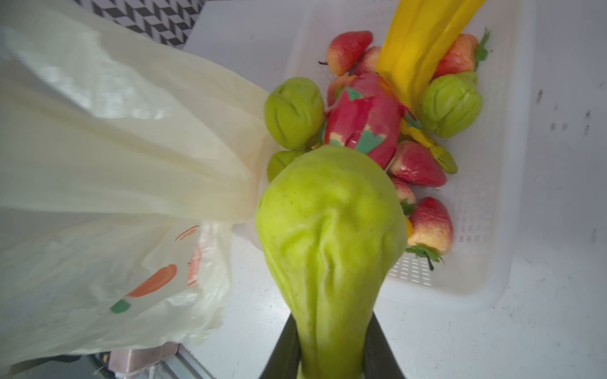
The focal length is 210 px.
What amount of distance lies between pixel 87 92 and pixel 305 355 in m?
0.135

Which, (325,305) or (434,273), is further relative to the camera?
(434,273)

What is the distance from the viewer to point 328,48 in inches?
12.83

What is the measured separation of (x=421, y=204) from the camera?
25.6 cm

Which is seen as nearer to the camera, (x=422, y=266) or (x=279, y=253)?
(x=279, y=253)

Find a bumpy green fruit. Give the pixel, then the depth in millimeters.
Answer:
(329, 236), 68 millimeters

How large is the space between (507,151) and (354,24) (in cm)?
27.2

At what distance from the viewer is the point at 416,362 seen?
0.258m

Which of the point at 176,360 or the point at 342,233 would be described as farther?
the point at 176,360

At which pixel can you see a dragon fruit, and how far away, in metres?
(364, 121), 0.215 metres

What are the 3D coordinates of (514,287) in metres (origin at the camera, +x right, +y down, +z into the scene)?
(0.220, 0.096, 0.243)

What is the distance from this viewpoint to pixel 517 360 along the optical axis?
0.228 metres

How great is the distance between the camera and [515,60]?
20.1 centimetres

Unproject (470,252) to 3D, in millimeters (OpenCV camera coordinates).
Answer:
(146, 51, 210)

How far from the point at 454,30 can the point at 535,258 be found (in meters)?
0.260

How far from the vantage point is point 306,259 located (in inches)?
2.75

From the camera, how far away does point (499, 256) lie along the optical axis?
0.563 ft

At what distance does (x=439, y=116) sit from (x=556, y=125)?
0.518 ft

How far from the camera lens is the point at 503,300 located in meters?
0.244
